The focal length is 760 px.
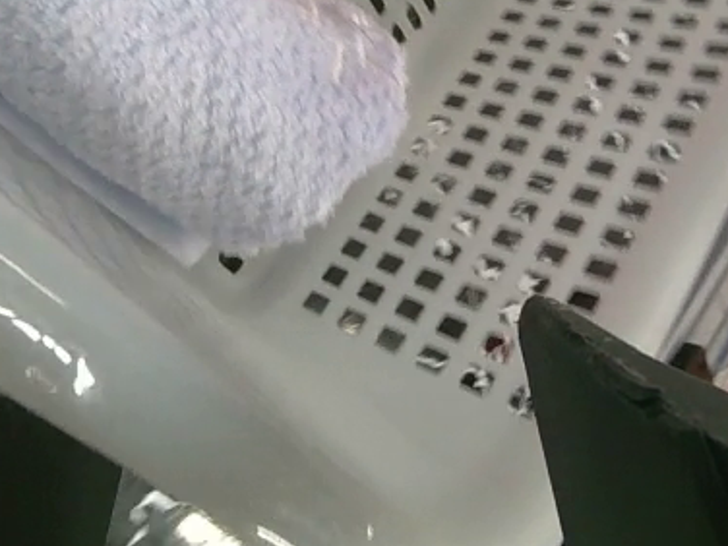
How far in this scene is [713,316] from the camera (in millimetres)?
477

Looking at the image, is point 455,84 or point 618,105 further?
point 455,84

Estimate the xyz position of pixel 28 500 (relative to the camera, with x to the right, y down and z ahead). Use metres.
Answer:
(-0.041, 0.028, 0.094)

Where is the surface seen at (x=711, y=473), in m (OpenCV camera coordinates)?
(0.035, 0.020, 0.078)

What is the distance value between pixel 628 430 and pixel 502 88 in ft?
0.525

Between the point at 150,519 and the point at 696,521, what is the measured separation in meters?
0.183

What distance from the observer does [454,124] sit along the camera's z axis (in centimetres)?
23.6

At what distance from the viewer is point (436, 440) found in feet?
0.623

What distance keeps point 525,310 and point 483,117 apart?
0.100m

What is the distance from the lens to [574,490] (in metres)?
0.122

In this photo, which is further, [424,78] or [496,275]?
[424,78]

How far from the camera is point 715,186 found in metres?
0.198

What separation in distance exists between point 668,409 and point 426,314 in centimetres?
12.2

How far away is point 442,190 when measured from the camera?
226mm

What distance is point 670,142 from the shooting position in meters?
0.208

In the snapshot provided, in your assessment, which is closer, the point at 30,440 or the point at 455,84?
the point at 30,440

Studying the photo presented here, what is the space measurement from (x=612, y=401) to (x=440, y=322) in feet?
0.352

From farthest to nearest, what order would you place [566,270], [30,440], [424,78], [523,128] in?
1. [424,78]
2. [523,128]
3. [566,270]
4. [30,440]

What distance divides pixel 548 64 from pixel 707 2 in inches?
2.00

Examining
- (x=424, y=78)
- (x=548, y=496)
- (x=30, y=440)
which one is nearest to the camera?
(x=30, y=440)

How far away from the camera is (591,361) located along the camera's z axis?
4.44 inches

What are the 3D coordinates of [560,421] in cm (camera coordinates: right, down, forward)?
(3.3, 2.5, 12.9)

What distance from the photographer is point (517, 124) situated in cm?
22.8
